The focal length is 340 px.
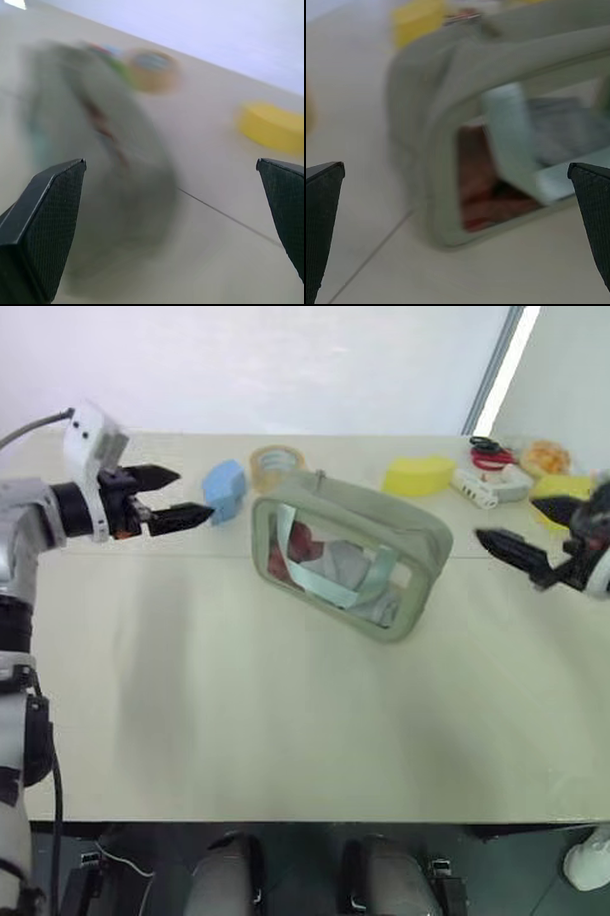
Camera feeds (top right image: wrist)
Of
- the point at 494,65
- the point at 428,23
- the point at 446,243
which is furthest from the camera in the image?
the point at 428,23

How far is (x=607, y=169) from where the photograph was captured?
9.5cm

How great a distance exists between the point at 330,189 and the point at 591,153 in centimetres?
24.2

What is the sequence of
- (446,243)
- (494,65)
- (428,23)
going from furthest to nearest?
(428,23) → (446,243) → (494,65)

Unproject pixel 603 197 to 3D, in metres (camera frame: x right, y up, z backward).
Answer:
(0.037, -0.011, -0.088)

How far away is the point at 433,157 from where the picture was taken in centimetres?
21.2

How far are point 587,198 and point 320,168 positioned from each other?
7.4 centimetres

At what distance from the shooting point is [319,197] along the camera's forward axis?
0.260 feet

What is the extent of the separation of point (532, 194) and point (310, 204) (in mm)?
196

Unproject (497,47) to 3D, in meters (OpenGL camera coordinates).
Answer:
(0.024, 0.066, -0.215)

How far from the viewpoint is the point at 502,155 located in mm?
223

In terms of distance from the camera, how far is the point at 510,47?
21.3cm

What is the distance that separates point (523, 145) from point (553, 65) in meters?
0.052

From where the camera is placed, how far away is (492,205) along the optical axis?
267 millimetres

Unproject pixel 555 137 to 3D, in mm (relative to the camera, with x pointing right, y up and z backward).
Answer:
(82, 12, -293)

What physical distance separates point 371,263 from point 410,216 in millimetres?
54

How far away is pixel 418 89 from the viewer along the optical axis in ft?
0.739

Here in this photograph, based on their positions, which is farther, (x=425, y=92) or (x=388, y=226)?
(x=388, y=226)

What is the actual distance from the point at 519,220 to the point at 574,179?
0.195 meters

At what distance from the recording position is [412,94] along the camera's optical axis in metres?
0.230

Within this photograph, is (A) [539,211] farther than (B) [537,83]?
Yes

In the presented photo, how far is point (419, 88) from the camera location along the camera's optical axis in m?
0.224
